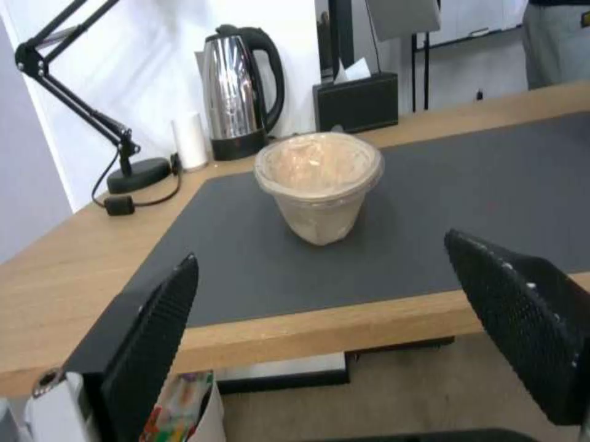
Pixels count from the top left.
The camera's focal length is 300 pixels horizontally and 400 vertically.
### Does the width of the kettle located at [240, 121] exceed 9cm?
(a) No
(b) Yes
(b) Yes

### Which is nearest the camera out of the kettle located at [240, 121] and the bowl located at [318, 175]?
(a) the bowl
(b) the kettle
(a) the bowl

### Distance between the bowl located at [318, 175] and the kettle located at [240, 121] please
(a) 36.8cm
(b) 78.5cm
(a) 36.8cm

